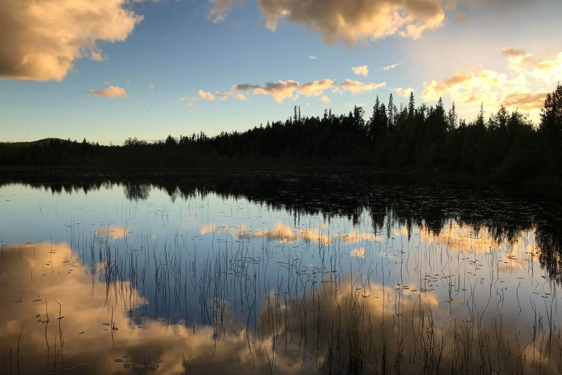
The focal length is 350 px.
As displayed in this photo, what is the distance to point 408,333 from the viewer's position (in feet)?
22.5

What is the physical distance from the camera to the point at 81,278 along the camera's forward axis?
1005 cm

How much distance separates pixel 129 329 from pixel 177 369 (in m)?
1.80

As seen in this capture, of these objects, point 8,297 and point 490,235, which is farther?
point 490,235

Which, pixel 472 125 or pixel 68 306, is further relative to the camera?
pixel 472 125

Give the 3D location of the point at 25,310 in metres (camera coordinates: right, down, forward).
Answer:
(-5.75, 2.76, 7.85)

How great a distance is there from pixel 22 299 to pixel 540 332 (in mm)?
11491

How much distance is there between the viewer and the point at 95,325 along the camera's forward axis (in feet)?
23.6

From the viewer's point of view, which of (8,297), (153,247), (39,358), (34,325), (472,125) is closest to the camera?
(39,358)

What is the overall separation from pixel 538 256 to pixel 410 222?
6.72m

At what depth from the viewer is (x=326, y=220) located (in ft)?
64.0

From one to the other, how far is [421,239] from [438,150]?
197 feet

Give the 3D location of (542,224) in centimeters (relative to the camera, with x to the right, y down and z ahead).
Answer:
(1355, 192, 1806)

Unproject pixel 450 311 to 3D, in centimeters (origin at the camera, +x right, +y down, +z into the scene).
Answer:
(381, 279, 785)

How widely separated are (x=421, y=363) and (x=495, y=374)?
111 cm

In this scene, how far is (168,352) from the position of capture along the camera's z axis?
6172 mm

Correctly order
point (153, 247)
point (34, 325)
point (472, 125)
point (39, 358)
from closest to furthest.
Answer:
point (39, 358)
point (34, 325)
point (153, 247)
point (472, 125)

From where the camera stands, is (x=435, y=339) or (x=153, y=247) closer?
(x=435, y=339)

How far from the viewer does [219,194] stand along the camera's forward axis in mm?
32281

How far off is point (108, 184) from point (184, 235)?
33.5 m

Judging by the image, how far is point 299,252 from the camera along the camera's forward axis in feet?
42.5

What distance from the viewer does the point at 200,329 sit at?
7.00 m

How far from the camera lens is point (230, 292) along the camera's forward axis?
898 cm
